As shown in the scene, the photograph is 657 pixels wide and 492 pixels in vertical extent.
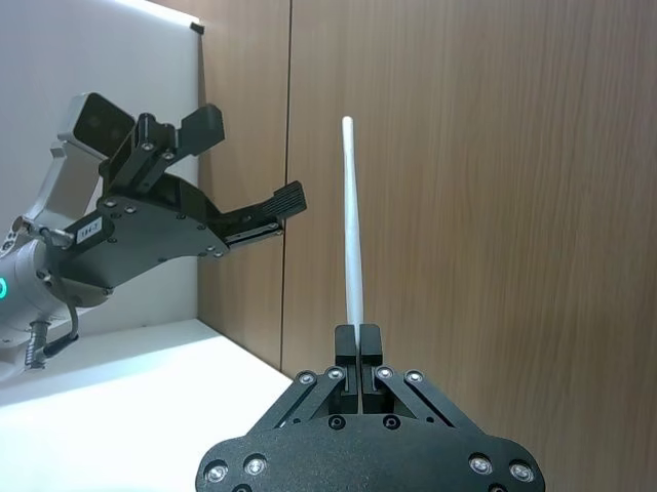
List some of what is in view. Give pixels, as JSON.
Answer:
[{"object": "straw", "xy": [353, 226]}]

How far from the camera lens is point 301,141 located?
2.011ft

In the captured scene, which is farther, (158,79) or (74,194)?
(158,79)

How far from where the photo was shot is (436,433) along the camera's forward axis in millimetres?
100

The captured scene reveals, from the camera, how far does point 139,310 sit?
2.785 ft

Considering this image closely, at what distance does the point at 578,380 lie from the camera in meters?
0.347

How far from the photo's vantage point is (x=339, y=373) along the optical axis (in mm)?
138

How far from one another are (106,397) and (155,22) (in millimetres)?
681

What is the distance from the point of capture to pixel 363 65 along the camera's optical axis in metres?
0.509

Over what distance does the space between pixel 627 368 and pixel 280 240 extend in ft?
1.608

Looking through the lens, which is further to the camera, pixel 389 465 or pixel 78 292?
pixel 78 292

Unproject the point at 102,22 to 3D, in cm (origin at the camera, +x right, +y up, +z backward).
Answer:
(-40.9, 40.2, -71.5)

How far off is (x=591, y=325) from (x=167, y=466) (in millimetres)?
467

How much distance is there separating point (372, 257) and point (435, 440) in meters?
0.429

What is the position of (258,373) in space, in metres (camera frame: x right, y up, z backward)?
(-0.124, -0.219, -0.690)

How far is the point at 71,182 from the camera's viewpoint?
298mm

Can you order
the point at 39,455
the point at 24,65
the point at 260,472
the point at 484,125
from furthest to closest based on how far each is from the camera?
1. the point at 24,65
2. the point at 39,455
3. the point at 484,125
4. the point at 260,472

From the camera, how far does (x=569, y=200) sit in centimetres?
34.6
